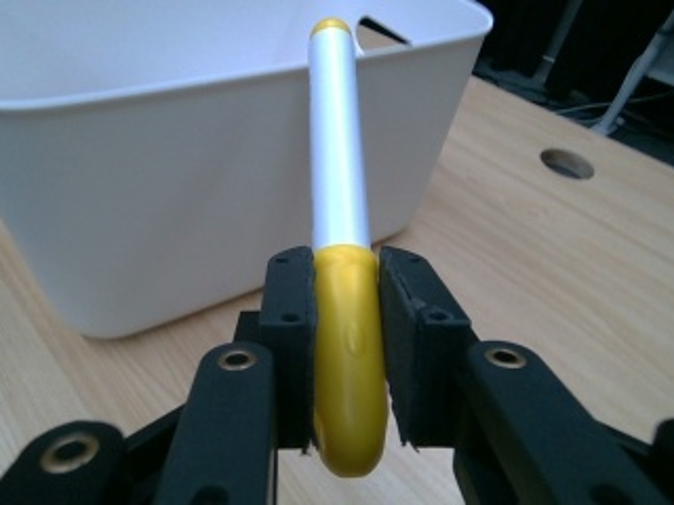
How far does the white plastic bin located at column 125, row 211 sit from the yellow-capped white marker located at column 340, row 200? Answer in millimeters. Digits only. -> 113
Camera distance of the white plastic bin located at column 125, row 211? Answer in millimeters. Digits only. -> 179
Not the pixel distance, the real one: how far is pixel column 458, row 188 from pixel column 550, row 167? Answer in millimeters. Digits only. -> 115
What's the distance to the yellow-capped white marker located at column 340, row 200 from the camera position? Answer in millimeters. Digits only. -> 106
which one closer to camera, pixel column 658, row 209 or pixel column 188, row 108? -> pixel column 188, row 108
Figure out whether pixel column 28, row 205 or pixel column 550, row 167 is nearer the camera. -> pixel column 28, row 205
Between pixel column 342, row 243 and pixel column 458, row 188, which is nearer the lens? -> pixel column 342, row 243
